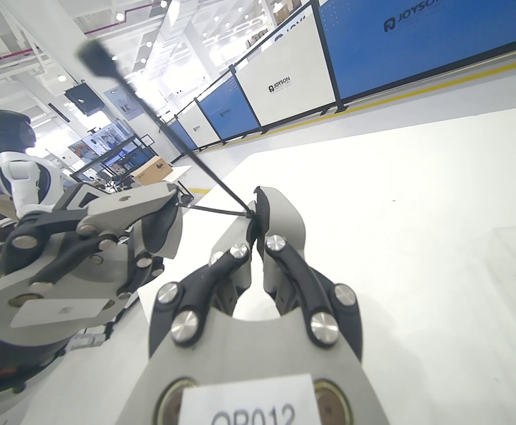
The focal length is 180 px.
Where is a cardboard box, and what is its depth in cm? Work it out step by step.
Location: (155, 170)
Edge pixels: (139, 181), (166, 162)
Apparent size = sqrt((166 - 139)**2 + (181 - 162)**2) = 33 px
Physical size ~ 24.9 cm
Depth = focal length * physical size / apparent size = 180 * 24.9 / 33 = 135.8 cm
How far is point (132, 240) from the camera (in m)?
0.13
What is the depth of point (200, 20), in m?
3.88
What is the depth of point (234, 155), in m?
2.73
